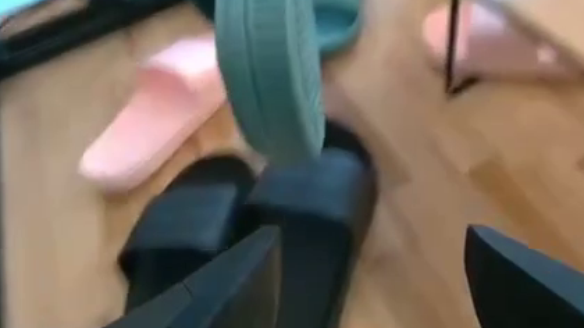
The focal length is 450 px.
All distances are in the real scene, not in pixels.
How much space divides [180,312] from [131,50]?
2.170 feet

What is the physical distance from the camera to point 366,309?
14.73 inches

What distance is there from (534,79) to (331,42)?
23.8cm

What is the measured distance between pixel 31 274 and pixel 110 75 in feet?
0.935

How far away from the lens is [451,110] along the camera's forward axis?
1.550 feet

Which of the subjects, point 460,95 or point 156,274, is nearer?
point 156,274

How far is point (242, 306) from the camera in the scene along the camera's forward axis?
74mm

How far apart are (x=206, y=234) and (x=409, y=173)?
0.204m

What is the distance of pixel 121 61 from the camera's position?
65.5 cm

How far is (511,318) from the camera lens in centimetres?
7.9

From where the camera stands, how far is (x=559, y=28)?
30.7cm

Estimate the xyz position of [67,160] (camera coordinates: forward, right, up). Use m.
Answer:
(0.564, -0.266, 0.004)

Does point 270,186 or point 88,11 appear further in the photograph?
point 88,11

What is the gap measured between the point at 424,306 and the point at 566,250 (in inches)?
5.18

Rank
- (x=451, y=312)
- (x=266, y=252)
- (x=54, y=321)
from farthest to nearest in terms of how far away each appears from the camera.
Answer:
(x=54, y=321) → (x=451, y=312) → (x=266, y=252)

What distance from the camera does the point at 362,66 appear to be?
0.541 m

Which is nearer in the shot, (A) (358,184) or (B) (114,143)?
(A) (358,184)

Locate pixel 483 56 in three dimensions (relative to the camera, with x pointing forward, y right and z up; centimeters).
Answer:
(46.5, 20.6, 11.6)

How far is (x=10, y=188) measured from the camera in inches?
21.96

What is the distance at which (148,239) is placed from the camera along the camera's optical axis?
15.14 inches

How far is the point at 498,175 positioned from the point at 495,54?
0.137m

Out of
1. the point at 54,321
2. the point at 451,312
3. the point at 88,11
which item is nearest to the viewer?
the point at 451,312

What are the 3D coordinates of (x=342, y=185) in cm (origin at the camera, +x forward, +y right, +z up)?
(38.0, 4.4, -1.8)
